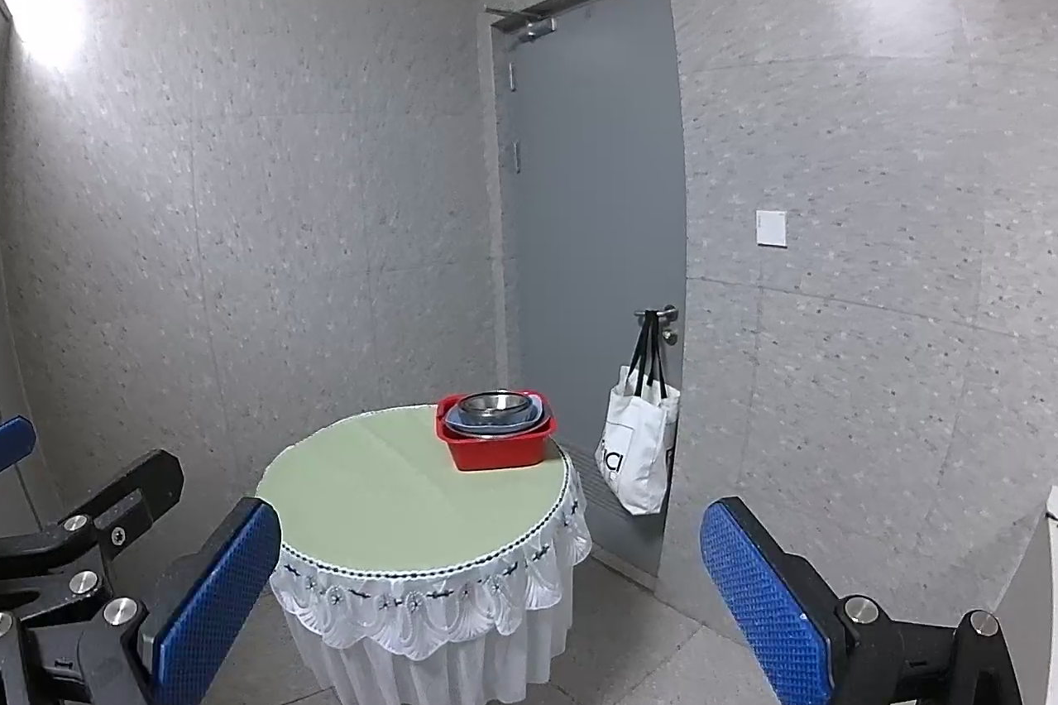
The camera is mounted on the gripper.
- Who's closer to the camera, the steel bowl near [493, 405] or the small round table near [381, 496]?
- the small round table
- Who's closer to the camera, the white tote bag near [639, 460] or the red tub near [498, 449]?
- the red tub
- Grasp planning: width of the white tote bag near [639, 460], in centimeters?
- 22.2 cm
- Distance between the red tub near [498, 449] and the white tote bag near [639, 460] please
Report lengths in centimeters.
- 72.2 cm
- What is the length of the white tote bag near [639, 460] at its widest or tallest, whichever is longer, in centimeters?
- 61.8 cm
